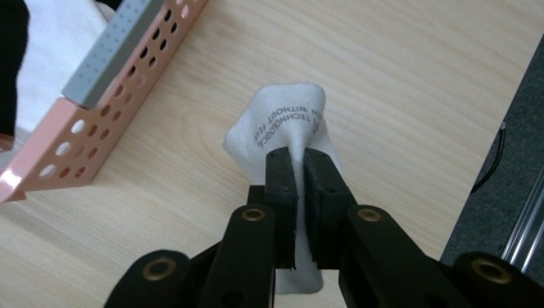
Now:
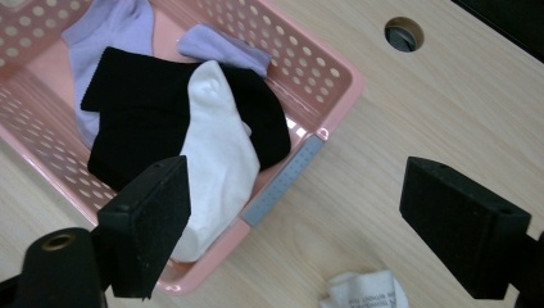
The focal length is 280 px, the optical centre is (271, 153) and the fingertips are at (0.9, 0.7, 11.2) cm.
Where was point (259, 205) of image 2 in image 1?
[84, 73]
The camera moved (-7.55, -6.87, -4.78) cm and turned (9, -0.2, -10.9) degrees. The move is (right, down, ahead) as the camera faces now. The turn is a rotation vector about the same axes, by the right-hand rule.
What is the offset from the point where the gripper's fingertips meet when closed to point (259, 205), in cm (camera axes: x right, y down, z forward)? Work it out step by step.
Match in image 1: (84, 73)
Lens distortion: small
Corrected for the turn = (84, 73) rotated by (-9, 0.2, 10.9) degrees = (107, 87)
Shift in x = 107 - 259 = -152 px
Pixels from centre = 107 - 271 = -164 px
Depth = (focal length * move right - pixels from centre * move ahead) / shift = (280 * (-7.55) - (-164) * (-4.78)) / (-152) = (-2114 - 783.92) / (-152) = -2897.92 / (-152) = 19.1 cm
Right of the camera = (x - centre x) * depth / focal length = (259 - 271) * 19.1 / 280 = -0.8 cm
Down from the camera = (y - centre y) * depth / focal length = (205 - 153) * 19.1 / 280 = 3.5 cm
From the fingertips = (right, down, depth) - fingertips = (-0.8, 3.5, 19.1) - (0.9, 0.7, 11.2) = (-1.7, 2.8, 7.9) cm
Between the fingers? no
